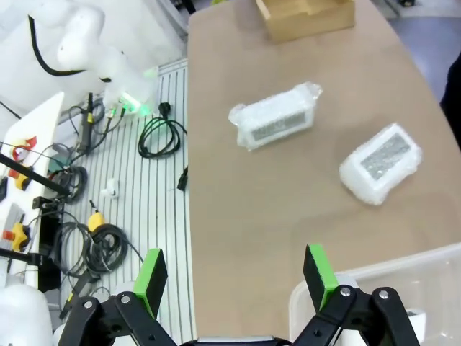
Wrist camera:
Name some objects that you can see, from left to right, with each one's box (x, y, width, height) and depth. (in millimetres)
- white object: [0, 92, 64, 196]; 967 mm
- white object: [22, 0, 133, 109]; 577 mm
- coiled black cable: [51, 166, 37, 38]; 863 mm
- coiled black cable: [52, 221, 37, 57]; 812 mm
- coiled black cable: [83, 224, 45, 51]; 699 mm
- white object: [101, 178, 18, 20]; 762 mm
- coiled black cable: [138, 117, 49, 42]; 779 mm
- white object: [229, 82, 93, 69]; 463 mm
- cardboard box: [256, 0, 99, 42]; 563 mm
- clear plastic bin: [289, 244, 172, 102]; 343 mm
- white object: [339, 123, 83, 82]; 387 mm

